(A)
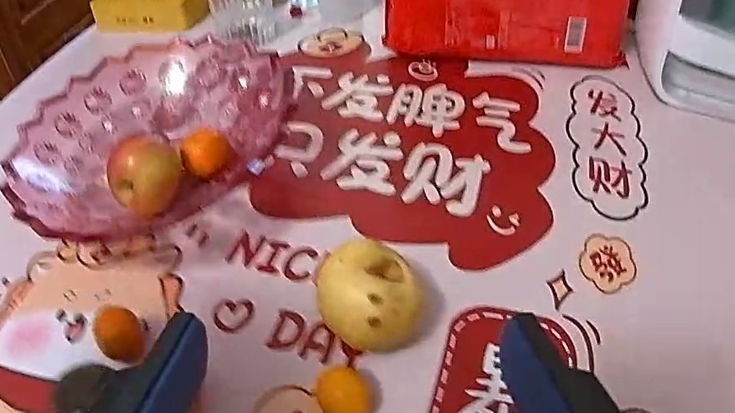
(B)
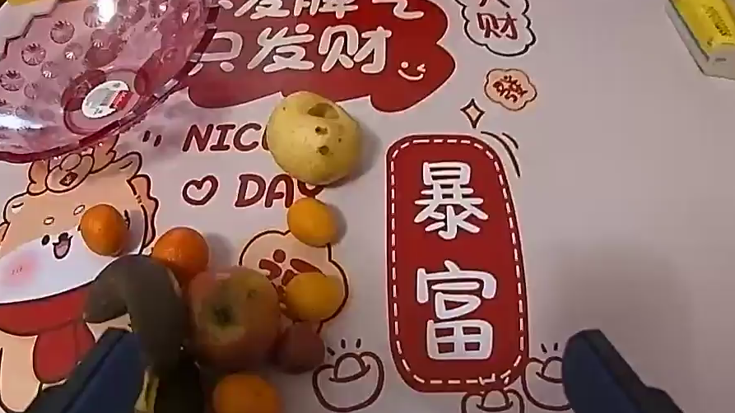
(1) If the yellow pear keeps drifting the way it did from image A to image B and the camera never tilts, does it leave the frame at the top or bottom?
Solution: top
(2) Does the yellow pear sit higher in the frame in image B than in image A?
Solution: yes
